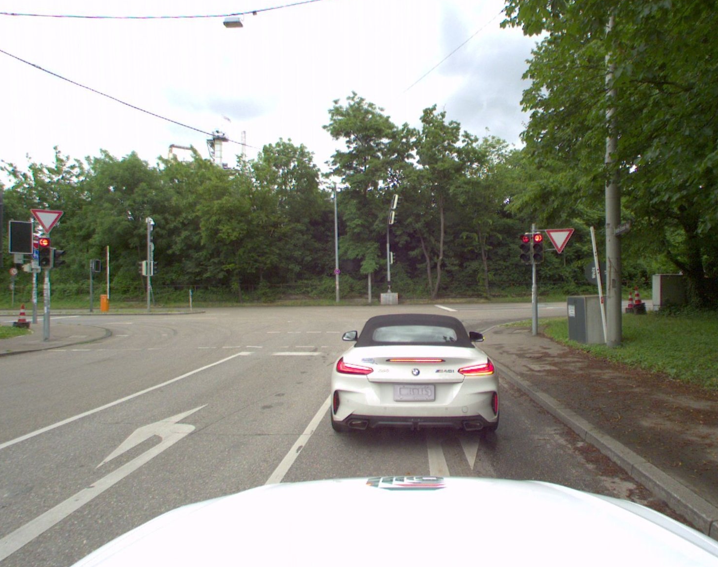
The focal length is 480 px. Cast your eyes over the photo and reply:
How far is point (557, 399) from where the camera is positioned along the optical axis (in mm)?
6170

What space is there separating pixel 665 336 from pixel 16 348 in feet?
57.3

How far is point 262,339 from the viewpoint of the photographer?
1528 cm

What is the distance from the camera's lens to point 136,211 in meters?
40.6

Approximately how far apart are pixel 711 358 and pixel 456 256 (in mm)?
33827

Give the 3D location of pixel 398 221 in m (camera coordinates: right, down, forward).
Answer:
(3.59, -5.34, 41.67)

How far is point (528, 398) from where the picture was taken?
6766mm

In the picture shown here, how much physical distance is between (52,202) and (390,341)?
5348cm

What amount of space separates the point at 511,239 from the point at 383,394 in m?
41.1

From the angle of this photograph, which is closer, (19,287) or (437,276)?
(437,276)

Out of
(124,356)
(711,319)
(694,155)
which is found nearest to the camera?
(694,155)

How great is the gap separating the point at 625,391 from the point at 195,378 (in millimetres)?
7210

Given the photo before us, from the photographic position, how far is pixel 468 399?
457cm

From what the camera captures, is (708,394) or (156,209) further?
(156,209)

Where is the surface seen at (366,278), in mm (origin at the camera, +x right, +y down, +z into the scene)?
(918, -430, 43803)

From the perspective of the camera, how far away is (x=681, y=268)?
1749 centimetres

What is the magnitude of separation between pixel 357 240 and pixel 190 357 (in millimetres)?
30796

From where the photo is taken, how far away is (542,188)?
1570cm

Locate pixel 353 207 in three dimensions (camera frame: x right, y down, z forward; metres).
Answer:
(-0.32, -6.35, 40.57)

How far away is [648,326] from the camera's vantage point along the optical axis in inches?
524

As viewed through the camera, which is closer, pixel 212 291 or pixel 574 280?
pixel 574 280

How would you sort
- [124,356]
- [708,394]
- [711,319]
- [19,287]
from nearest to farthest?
[708,394]
[124,356]
[711,319]
[19,287]

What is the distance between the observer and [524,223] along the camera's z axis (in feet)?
137
